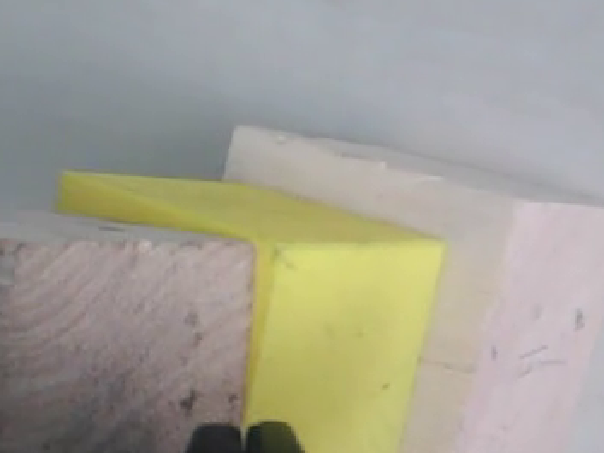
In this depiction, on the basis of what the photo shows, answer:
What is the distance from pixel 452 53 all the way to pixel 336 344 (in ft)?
0.468

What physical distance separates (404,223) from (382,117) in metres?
0.103

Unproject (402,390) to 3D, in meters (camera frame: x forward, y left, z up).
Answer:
(0.185, -0.022, -0.036)

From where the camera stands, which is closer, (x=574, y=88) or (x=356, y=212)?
(x=356, y=212)

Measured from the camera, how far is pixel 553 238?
0.200 m

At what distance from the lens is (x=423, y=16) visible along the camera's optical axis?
0.916 ft

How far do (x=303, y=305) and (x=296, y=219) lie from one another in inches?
1.08

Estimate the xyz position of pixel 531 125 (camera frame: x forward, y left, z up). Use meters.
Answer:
(0.258, -0.067, 0.030)

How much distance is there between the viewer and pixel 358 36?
0.963 feet

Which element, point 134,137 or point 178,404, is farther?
point 134,137

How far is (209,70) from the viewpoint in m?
0.335

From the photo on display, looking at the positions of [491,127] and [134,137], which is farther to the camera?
[134,137]

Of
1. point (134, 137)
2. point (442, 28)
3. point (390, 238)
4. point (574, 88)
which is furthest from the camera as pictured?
point (134, 137)

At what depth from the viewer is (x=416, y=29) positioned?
28.1 cm

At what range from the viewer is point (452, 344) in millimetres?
186

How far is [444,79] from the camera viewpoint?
0.275 metres

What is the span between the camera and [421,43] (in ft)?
0.917

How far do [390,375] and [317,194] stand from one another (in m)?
0.050

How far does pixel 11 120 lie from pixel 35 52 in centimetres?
3.8

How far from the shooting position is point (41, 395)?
109mm

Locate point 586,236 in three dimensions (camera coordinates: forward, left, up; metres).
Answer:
(0.217, -0.070, -0.003)

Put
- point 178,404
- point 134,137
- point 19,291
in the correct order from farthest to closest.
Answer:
point 134,137 > point 178,404 > point 19,291

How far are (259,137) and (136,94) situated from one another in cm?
15.8
